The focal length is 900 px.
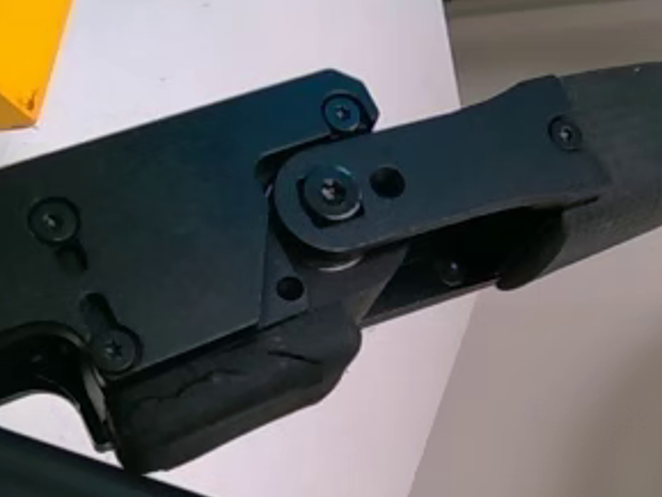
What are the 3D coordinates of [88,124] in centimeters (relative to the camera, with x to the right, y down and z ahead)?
(-10.6, -5.3, 41.6)

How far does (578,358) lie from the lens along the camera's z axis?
123.5cm

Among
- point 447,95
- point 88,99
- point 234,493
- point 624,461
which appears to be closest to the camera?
point 88,99

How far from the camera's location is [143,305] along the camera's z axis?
0.080 m

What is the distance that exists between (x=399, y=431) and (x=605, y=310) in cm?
62.5

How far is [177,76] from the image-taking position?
18.87 inches

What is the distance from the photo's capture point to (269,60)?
1.864ft

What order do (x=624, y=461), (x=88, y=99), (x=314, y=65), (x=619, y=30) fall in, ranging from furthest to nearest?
(x=619, y=30), (x=624, y=461), (x=314, y=65), (x=88, y=99)

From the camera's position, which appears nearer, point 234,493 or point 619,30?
point 234,493

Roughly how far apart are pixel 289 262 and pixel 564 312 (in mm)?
1274

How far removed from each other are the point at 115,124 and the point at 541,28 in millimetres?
1396

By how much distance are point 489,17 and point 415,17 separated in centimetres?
97.7

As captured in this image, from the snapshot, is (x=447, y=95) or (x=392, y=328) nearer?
(x=392, y=328)

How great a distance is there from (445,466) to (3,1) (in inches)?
38.46

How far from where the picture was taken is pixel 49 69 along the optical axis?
0.276 metres

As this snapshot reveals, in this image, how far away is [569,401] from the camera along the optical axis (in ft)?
3.865

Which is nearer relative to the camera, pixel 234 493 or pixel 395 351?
pixel 234 493

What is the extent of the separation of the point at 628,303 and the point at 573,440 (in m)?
0.265

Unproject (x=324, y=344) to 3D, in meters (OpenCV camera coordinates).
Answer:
(-0.001, 0.009, 0.088)

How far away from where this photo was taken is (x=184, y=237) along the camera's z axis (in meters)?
0.083

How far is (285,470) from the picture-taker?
58.7 centimetres

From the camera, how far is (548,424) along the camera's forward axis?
3.797 ft

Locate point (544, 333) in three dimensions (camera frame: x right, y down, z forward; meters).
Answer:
(0.309, 0.123, 1.285)
